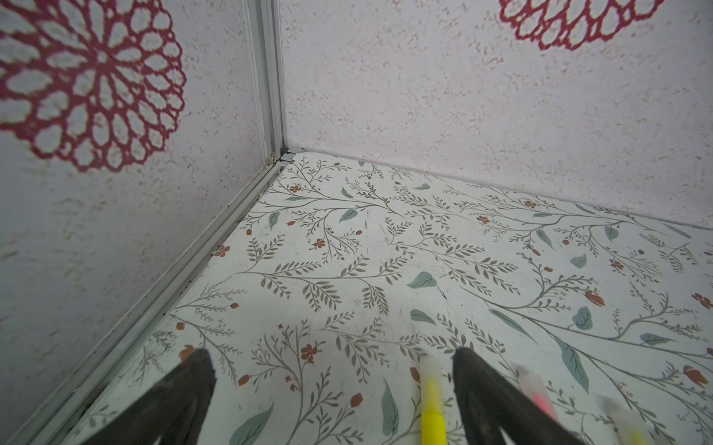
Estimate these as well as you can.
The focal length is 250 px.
[request] Camera distance of point (290, 56)? Reply in plain English.
[reply] The camera is 40.2 cm from point (290, 56).
[request] Camera distance of point (261, 206)? Reply in plain English.
[reply] The camera is 33.1 cm from point (261, 206).
[request] Camera distance of point (198, 302)? Reply in plain English.
[reply] The camera is 23.0 cm from point (198, 302).
[request] Camera distance of point (161, 153)? Reply in plain English.
[reply] The camera is 27.1 cm from point (161, 153).
[request] Camera distance of point (73, 395)? Reply in plain English.
[reply] The camera is 21.3 cm from point (73, 395).
[request] Camera distance of point (543, 132)? Reply in plain English.
[reply] The camera is 36.8 cm from point (543, 132).
[request] Depth reading at point (599, 208)? Reply in plain English.
[reply] Its depth is about 36.2 cm.
